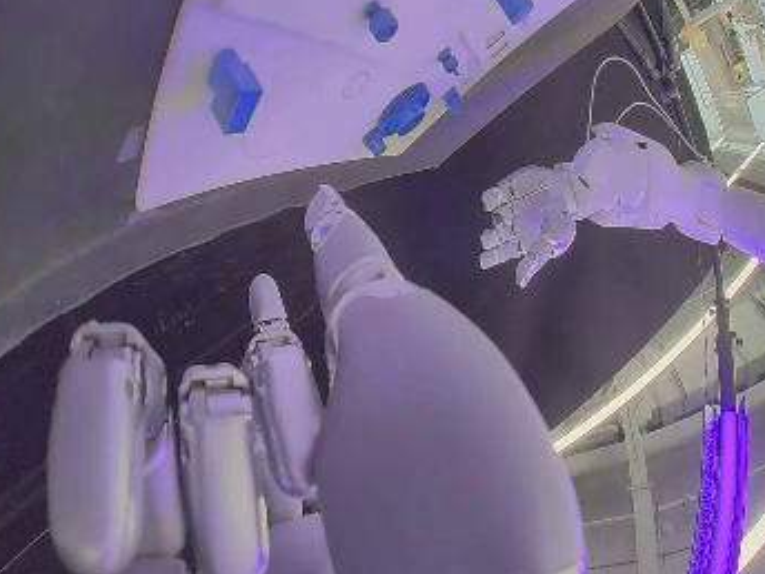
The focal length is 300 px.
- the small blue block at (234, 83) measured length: 3.2 centimeters.
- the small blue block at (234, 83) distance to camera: 9.9 centimeters.
